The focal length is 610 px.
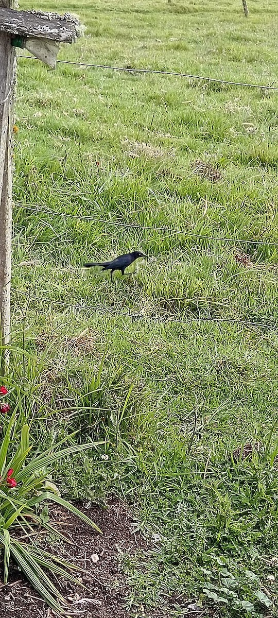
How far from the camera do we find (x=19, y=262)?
4574 mm

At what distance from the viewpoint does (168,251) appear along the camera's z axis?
4965 millimetres

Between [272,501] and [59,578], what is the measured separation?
1.12 metres

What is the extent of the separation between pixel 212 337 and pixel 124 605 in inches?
80.6

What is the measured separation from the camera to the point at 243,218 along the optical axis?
5.38m

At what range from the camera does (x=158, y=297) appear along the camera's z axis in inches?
176

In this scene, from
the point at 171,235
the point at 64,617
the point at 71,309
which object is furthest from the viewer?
the point at 171,235

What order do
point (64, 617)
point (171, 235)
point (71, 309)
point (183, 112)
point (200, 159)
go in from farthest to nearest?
point (183, 112) > point (200, 159) > point (171, 235) > point (71, 309) > point (64, 617)

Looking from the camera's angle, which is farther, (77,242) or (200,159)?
(200,159)

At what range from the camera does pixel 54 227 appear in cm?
496

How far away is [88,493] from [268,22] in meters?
14.7

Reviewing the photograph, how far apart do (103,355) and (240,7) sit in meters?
16.8

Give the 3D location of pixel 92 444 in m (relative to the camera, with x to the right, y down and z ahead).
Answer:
(-0.23, 0.65, 2.95)

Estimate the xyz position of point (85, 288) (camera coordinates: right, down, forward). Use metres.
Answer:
(-0.39, -0.15, 4.44)

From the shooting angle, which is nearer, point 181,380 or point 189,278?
point 181,380

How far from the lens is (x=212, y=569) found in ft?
8.89

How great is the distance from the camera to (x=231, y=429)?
3.49 metres

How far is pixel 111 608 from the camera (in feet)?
8.20

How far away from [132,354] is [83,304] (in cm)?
64

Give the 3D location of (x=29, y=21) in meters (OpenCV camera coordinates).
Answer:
(-0.38, -0.99, 2.11)

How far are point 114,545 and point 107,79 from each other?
761 centimetres

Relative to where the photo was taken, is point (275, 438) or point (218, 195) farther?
point (218, 195)

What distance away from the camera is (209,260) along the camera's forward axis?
16.0 ft
